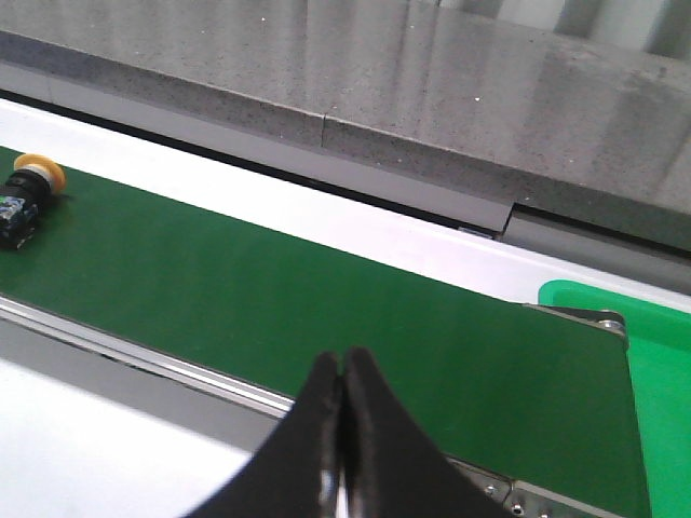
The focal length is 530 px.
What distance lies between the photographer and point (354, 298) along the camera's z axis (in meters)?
0.394

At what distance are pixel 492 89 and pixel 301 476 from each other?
720 mm

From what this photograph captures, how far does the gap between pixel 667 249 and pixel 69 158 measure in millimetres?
657

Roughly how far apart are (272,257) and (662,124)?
576mm

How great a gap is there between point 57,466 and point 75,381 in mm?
66

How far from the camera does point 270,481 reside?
0.068m

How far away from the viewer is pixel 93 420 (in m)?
0.361

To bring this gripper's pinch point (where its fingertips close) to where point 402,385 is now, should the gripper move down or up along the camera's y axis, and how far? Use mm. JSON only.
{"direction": "down", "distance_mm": 56}

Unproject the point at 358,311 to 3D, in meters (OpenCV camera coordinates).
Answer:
(0.012, 0.047, 0.384)

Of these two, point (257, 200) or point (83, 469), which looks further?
point (257, 200)

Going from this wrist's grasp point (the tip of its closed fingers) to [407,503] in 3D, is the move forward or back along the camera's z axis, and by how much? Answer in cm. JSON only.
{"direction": "back", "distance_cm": 5.6}

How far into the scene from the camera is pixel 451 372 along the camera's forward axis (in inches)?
13.77

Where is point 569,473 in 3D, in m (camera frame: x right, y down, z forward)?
(0.129, 0.128, 0.303)

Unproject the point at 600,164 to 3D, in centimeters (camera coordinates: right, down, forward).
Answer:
(27.6, -8.8, 57.2)

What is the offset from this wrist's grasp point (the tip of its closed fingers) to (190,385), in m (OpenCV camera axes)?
(-0.098, 0.055, 0.218)

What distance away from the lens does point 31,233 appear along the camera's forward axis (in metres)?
0.403

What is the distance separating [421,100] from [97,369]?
1.503ft

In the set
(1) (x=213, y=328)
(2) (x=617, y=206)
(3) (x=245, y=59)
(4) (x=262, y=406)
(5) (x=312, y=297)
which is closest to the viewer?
(4) (x=262, y=406)

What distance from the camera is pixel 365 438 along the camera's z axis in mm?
78

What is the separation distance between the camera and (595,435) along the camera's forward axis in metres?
0.326

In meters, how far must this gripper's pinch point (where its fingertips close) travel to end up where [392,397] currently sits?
0.032

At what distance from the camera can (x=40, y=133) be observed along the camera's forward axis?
0.640 m

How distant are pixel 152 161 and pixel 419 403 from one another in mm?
447

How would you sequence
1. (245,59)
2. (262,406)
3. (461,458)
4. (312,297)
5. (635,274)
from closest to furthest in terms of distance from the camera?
1. (461,458)
2. (262,406)
3. (312,297)
4. (635,274)
5. (245,59)

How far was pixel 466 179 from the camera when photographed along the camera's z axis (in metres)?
0.563

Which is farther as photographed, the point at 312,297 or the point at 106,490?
the point at 312,297

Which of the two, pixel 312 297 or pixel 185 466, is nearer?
pixel 185 466
